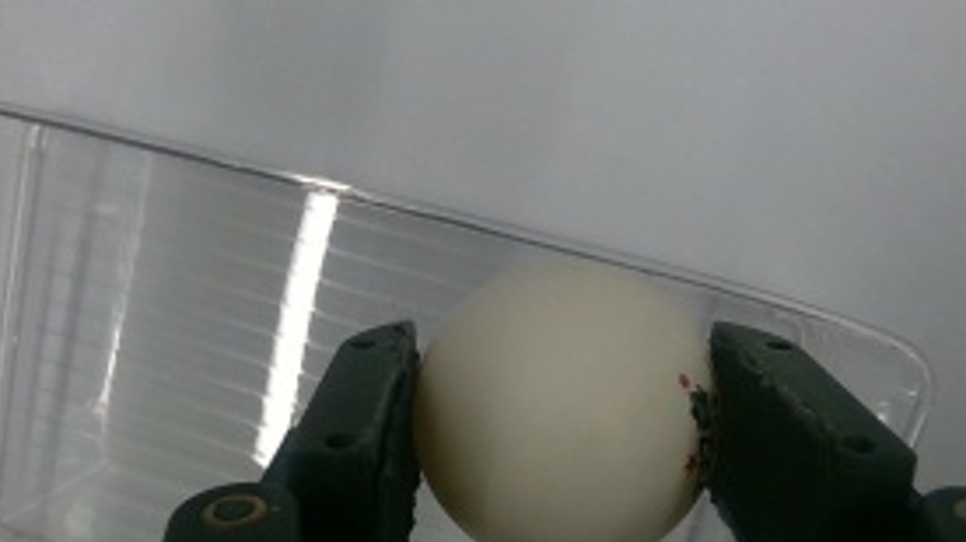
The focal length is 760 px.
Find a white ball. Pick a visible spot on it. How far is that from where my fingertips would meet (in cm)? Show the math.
Where the fingertips would meet: at (561, 386), depth ≈ 11.4 cm
White ball: at (565, 358), depth ≈ 7.9 cm
Forward = object depth - fingertip depth = 7.9 - 11.4 = -3.5 cm
Right of the fingertips ≈ -0.3 cm
Down from the fingertips ≈ -0.5 cm
Distance = sqrt(forward^2 + right^2 + down^2) = sqrt((-3.5)^2 + (-0.3)^2 + (-0.5)^2) = 3.5 cm
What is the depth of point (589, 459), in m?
0.077
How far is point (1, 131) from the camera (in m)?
0.251
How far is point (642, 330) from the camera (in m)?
0.082
